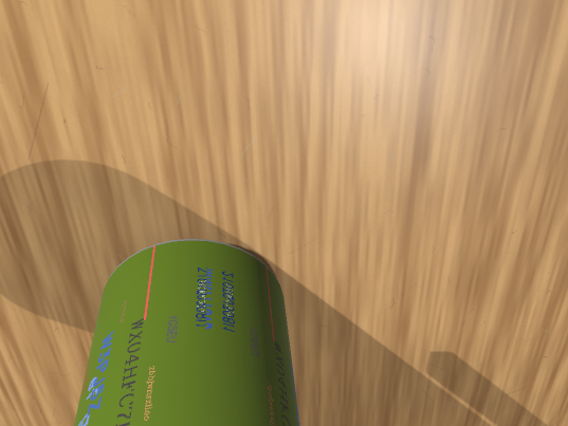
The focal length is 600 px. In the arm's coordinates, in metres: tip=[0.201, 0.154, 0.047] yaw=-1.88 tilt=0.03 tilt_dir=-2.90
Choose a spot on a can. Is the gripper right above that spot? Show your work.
Can: pixel (190, 341)
Going straight down, the gripper lands at: (224, 57)
Error right in the image ≈ -0.012 m
Error up in the image ≈ -0.071 m
Image right, in the arm's axes = (cos(yaw), sin(yaw)) = (cos(-1.88), sin(-1.88)) = (-0.304, -0.953)
Image up, in the arm's axes = (-sin(yaw), cos(yaw)) = (0.953, -0.304)
Move = error right × image right + error up × image up = -0.012 × (-0.304, -0.953) + (-0.071) × (0.953, -0.304) = (-0.064, 0.033) m
Target = tip + move = (0.201, 0.154) + (-0.064, 0.033) = (0.137, 0.187) m
Distance to move = √((-0.064)² + 0.033²) = 0.072 m
Lined up (within 0.02 m)? 0.072 ≥ 0.02, so no
